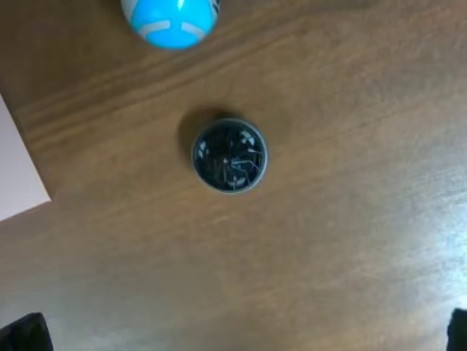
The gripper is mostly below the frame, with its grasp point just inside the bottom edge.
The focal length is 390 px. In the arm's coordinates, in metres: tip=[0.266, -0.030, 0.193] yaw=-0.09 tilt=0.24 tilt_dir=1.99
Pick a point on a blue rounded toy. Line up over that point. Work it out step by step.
Blue rounded toy: pixel (171, 4)
Going straight down, the gripper lands at: (272, 180)
Offset right in the image ≈ -0.057 m
Offset up in the image ≈ 0.110 m
Image right, in the arm's axes = (cos(yaw), sin(yaw)) = (cos(-0.09), sin(-0.09)) = (0.996, -0.090)
Image up, in the arm's axes = (-sin(yaw), cos(yaw)) = (0.090, 0.996)
Move = offset right × image right + offset up × image up = -0.057 × (0.996, -0.090) + 0.110 × (0.090, 0.996) = (-0.047, 0.115) m
Goal = tip + move = (0.266, -0.030) + (-0.047, 0.115) = (0.219, 0.085) m
Distance to move = √((-0.047)² + 0.115²) = 0.124 m
Lined up already (within 0.02 m)? 0.124 ≥ 0.02, so no
